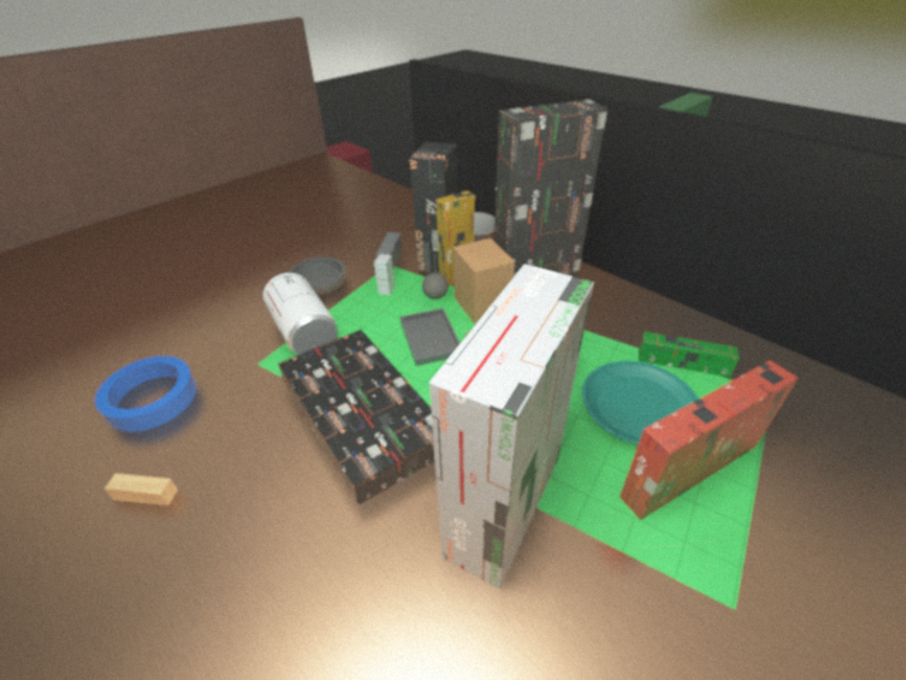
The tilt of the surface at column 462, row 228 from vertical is 0 deg.
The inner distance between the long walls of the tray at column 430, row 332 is 6 centimetres.
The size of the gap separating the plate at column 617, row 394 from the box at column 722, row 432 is 1 centimetre.
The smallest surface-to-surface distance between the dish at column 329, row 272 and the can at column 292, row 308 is 2 centimetres.
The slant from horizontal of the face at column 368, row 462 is 0 deg.
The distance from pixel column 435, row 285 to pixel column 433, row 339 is 9 centimetres.
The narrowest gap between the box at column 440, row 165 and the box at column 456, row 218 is 1 centimetre.
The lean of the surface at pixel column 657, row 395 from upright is 90 deg.
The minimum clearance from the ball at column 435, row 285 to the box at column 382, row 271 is 5 centimetres.
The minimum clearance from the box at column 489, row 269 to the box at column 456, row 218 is 3 centimetres.
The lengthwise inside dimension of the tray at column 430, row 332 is 9 centimetres.
